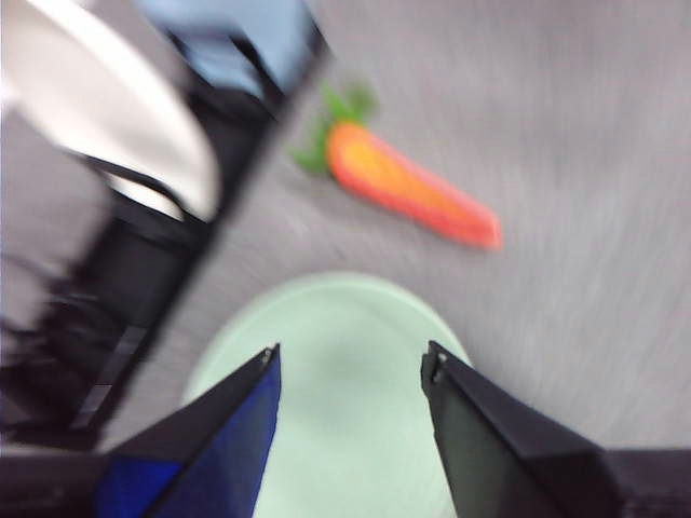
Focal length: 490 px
How far left or right should I steer the arm to line up with the carrot at (363, 164)? Answer: 0.3 in to the right
How far forward is the carrot at (363, 164), measured from the fingertips along where the gripper points? Answer: 8.8 in
In the gripper's camera frame: up or down to point at the green plate at (353, 453)? Answer: down
Using the camera on my hand, how far up or down is the carrot at (363, 164) from where I point? Answer: 0.6 in up
How far in front of the end effector tip, along its axis, is the green plate at (353, 453)? Answer: 5.0 in
